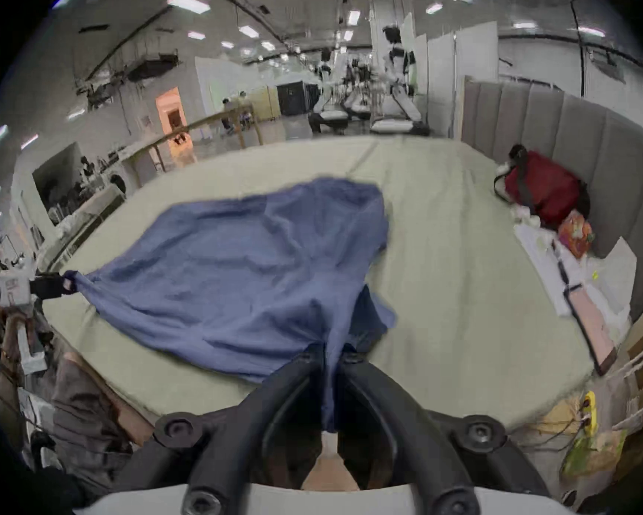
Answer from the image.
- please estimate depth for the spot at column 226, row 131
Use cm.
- The spot at column 226, row 131 appears at a camera distance of 563.6 cm.
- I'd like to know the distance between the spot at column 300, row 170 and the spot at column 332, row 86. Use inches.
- Going straight from the spot at column 300, row 170 to the spot at column 332, row 86 covers 133.8 in.
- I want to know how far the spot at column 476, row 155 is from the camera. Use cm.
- The z-distance from the camera to the spot at column 476, row 155 is 64.0 cm.
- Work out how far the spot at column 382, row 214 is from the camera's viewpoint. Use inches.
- The spot at column 382, row 214 has a depth from the camera of 13.8 in.
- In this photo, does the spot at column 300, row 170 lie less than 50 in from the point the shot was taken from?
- yep
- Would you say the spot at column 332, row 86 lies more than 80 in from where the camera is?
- yep
